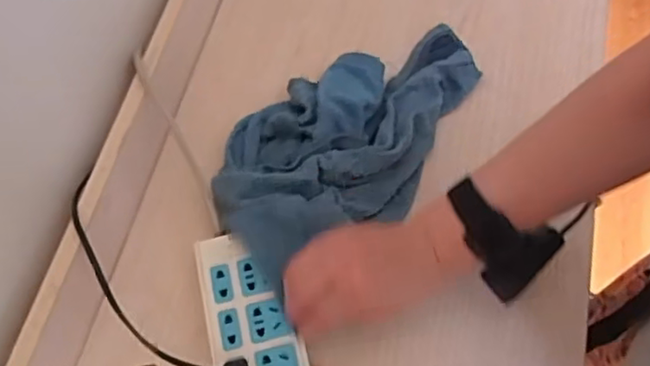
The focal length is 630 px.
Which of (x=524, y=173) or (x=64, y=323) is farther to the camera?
(x=64, y=323)

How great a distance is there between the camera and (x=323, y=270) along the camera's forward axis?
1.523 ft

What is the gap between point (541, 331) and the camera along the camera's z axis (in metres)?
0.535

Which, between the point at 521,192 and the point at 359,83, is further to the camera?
the point at 359,83

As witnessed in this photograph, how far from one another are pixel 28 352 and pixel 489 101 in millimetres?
482

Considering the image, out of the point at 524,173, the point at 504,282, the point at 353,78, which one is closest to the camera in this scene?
the point at 524,173

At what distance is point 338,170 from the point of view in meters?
0.570

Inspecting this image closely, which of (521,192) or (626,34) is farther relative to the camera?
(626,34)

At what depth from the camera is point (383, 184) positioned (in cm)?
57.9

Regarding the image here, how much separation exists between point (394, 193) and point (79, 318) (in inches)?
11.65

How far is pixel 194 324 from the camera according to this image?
56.6 centimetres

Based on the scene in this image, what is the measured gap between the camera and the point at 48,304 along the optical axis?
19.23 inches

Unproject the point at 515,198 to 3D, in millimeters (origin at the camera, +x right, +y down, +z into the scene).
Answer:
(137, 11, 451)

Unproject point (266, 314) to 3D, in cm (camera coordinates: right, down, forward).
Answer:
(-4.8, 10.9, 51.9)

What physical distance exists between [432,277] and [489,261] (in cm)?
4.8

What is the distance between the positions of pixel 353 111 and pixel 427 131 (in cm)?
7.3

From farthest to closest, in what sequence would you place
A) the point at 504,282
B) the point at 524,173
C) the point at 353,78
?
1. the point at 353,78
2. the point at 504,282
3. the point at 524,173

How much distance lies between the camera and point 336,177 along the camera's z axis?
57.1cm

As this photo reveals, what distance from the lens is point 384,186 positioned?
0.579m

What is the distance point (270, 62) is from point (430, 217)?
0.266 m

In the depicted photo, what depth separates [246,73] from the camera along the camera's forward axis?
0.670 metres

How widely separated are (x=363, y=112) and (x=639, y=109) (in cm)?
26.2

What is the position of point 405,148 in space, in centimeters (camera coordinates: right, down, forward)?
(7.6, -3.2, 58.8)
